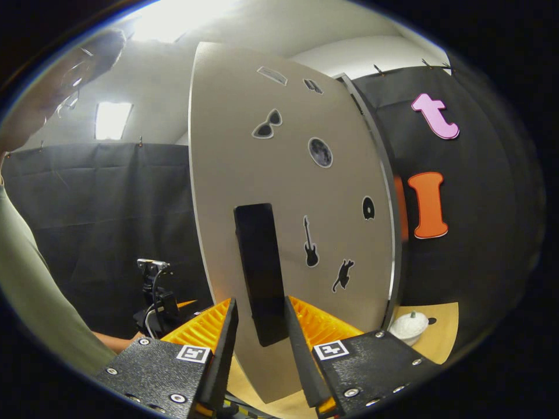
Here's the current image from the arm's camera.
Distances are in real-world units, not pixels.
- the point at (124, 201) → the point at (175, 162) length: 48.3 cm
- the point at (179, 172) → the point at (179, 275) length: 81.7 cm
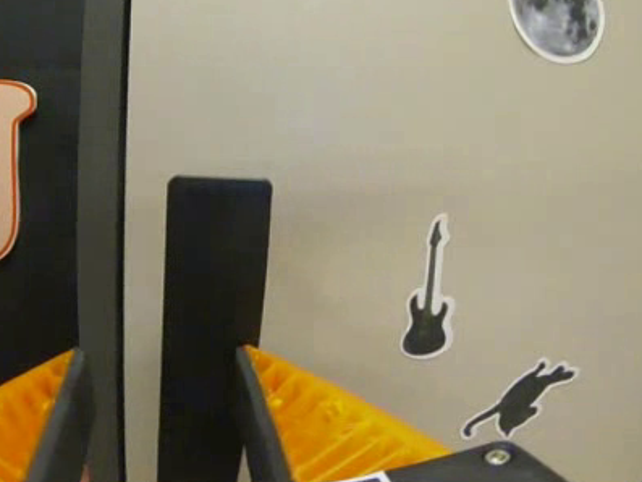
- the point at (173, 224) → the point at (42, 390) length: 8.8 cm
- the point at (550, 241) → the point at (128, 338) length: 17.7 cm
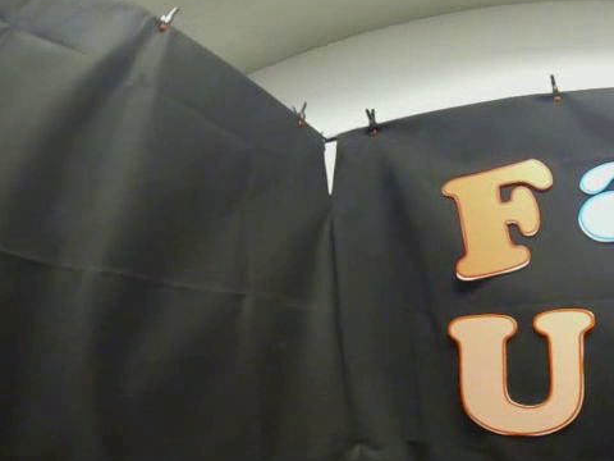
- the point at (338, 191) → the point at (365, 395) length: 59.4 cm
- the point at (316, 404) → the point at (220, 154) length: 61.1 cm
